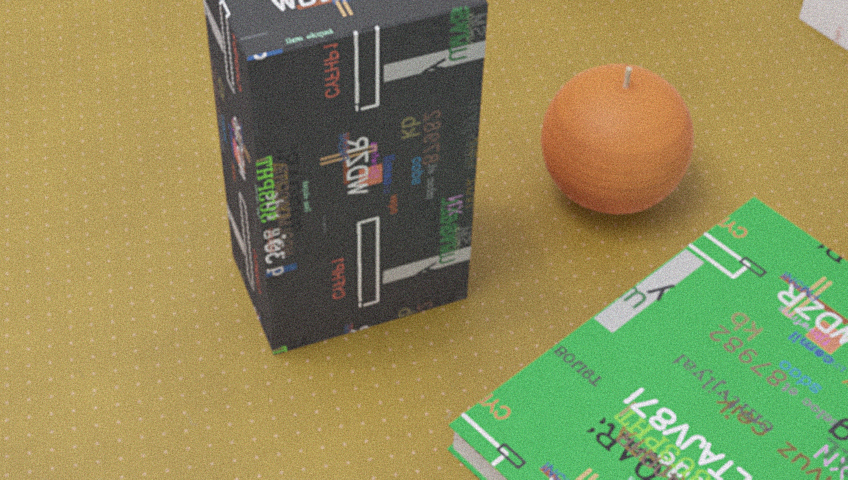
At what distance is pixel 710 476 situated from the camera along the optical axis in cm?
53.4

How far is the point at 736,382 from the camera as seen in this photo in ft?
1.85

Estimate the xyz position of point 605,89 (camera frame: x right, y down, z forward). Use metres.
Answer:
(0.078, -0.065, 0.613)

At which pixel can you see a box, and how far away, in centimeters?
(347, 156), 52.1 centimeters

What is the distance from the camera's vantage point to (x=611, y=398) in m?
0.56

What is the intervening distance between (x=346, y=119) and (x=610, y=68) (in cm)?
16.4

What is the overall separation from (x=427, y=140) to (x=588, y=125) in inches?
4.07

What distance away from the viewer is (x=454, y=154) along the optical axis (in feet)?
1.78

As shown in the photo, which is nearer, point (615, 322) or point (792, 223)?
point (615, 322)

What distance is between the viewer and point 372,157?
526mm

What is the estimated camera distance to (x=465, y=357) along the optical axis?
1.939 ft

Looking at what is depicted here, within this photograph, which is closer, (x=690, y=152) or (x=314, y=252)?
(x=314, y=252)

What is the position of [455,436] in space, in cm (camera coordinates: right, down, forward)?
(1.2, 7.6, 55.3)

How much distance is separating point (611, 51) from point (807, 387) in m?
0.23

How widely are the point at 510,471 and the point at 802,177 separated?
22.8 cm

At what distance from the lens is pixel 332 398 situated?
1.887 feet

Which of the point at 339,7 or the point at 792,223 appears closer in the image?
the point at 339,7

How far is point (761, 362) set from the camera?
1.874 ft
